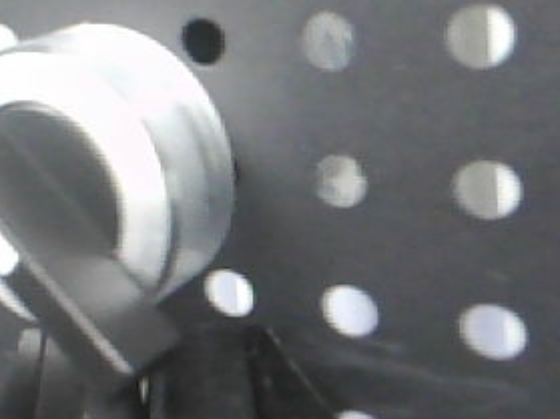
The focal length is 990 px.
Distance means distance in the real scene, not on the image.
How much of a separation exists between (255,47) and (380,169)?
0.02 m

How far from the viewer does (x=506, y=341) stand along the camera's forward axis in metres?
0.12

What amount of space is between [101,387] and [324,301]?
39mm

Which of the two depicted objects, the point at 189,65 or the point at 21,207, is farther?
the point at 189,65

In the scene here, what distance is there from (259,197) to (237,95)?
1.3 cm

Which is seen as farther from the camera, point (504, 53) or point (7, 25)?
point (7, 25)

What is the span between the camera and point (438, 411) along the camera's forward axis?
0.13m

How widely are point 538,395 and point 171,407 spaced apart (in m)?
0.04

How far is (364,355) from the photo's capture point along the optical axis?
12.7cm

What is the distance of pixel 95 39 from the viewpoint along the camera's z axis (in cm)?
12.2

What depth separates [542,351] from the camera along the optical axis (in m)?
0.12

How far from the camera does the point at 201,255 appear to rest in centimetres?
12.5

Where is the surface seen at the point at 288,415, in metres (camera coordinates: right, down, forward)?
(0.001, 0.019, 0.097)

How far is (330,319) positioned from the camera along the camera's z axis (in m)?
0.13

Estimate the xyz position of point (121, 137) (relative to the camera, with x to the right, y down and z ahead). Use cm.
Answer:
(-1.8, -0.8, 11.3)

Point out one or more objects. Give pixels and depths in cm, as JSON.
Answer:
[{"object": "toggle switch", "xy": [85, 187], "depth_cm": 11.4}]

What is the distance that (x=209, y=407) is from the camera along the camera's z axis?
9.9 cm
